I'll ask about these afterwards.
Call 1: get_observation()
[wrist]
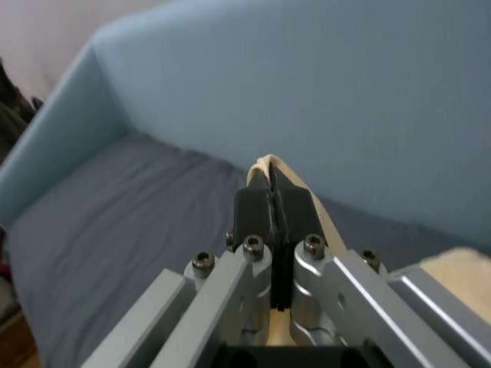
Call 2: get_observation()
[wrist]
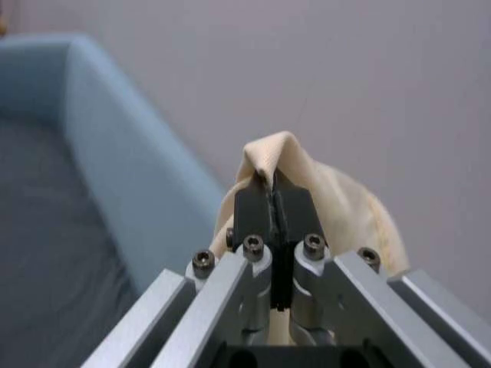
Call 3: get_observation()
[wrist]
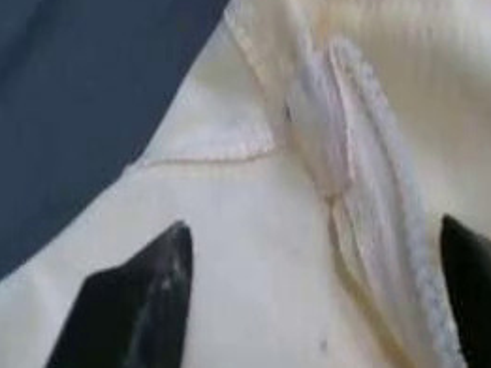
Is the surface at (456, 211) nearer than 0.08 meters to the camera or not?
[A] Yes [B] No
[B] No
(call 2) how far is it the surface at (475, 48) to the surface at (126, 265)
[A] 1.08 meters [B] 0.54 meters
[A] 1.08 meters
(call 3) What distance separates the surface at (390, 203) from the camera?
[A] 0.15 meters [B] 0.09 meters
[A] 0.15 meters
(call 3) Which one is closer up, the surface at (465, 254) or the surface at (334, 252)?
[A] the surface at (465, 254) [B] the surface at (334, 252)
[A] the surface at (465, 254)
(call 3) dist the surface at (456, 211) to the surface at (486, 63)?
0.03 meters
